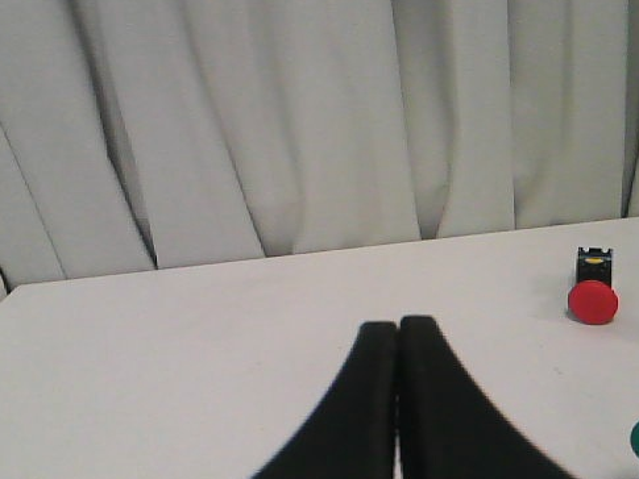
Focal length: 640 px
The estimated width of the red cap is 3.7 cm.
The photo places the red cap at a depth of 51.1 cm.
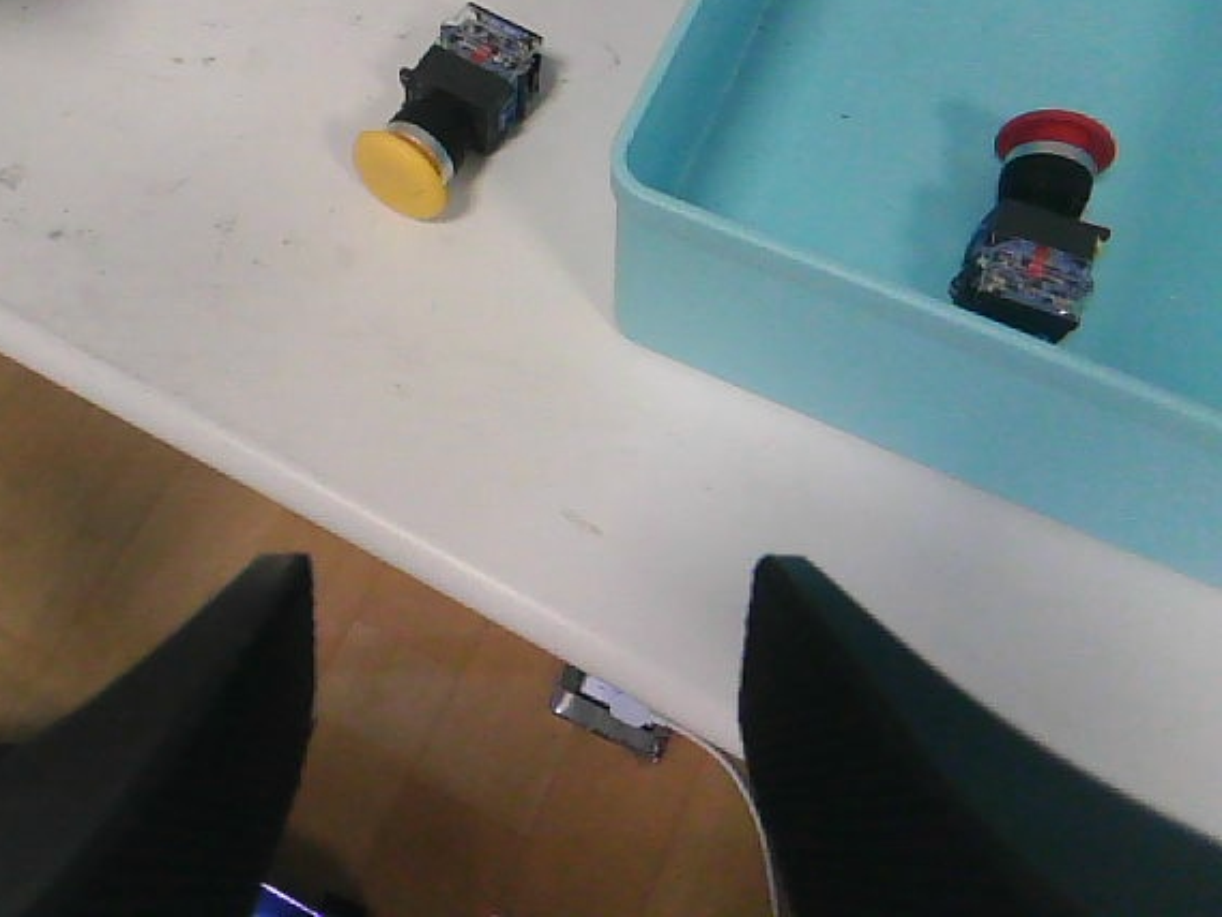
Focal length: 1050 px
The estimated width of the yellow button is 3.7 cm.
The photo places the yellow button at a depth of 36.7 cm.
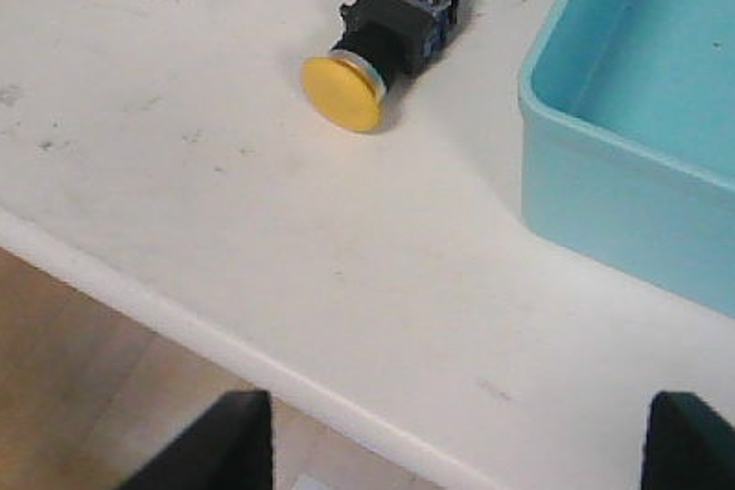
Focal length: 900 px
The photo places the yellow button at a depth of 37.1 cm.
